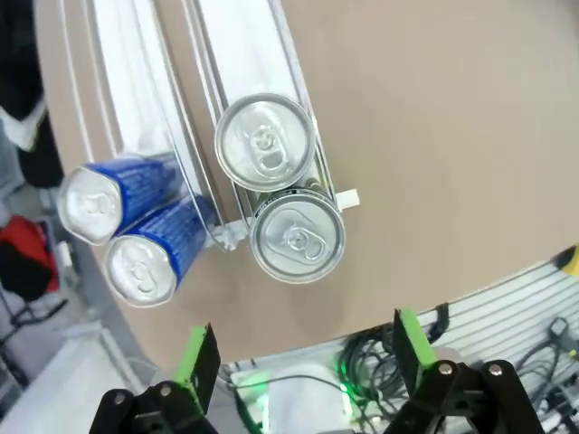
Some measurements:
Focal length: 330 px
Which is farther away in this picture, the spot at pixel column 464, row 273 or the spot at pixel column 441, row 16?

The spot at pixel column 464, row 273.

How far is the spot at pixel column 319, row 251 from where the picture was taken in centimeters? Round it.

Roughly 19 cm.

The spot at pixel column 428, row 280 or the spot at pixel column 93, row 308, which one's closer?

The spot at pixel column 428, row 280.

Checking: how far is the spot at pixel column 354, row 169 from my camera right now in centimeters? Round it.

Roughly 32 cm.

